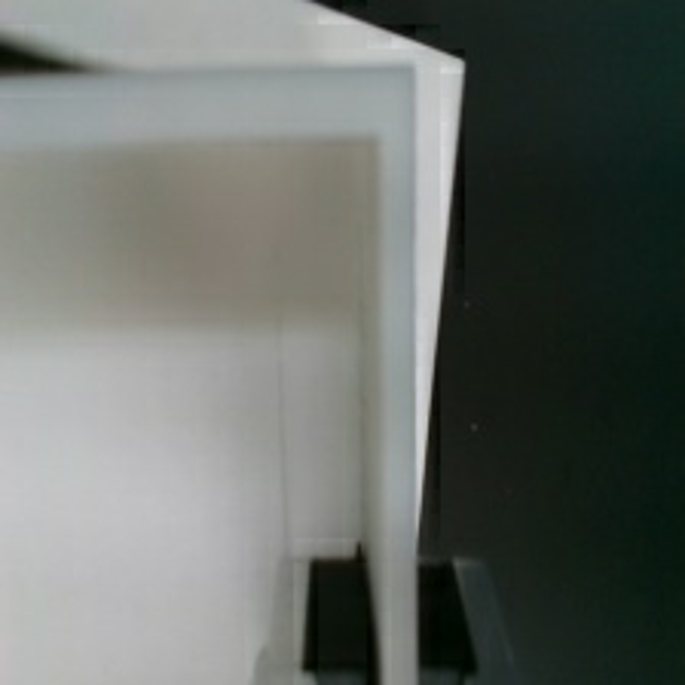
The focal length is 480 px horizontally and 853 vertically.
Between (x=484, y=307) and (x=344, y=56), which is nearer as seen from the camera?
(x=344, y=56)

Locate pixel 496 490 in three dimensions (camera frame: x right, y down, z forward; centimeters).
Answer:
(6.5, 3.7, 20.9)

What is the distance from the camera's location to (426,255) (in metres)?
0.16

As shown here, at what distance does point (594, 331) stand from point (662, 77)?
0.217 ft

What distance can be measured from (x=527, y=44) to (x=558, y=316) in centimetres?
6.5

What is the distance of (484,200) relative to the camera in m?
0.19

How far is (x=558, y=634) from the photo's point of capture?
0.22 m

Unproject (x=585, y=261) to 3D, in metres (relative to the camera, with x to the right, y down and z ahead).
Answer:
(0.101, -0.018, 0.206)

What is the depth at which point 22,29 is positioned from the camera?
0.15 m

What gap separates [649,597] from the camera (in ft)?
0.76

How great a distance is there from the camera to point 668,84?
0.675 feet

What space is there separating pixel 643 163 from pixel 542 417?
74 mm

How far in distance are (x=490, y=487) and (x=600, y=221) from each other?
7.9 centimetres

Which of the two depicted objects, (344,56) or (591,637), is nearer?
(344,56)

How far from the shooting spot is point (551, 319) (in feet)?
0.68

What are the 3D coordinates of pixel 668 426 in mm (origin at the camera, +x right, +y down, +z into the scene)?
(148, 23, 223)

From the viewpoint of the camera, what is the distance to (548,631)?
0.22m

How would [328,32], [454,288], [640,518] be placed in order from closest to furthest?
1. [328,32]
2. [454,288]
3. [640,518]

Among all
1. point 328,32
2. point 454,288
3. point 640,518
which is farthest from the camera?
point 640,518

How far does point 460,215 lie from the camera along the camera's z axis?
193mm

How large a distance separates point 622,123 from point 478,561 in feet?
0.40
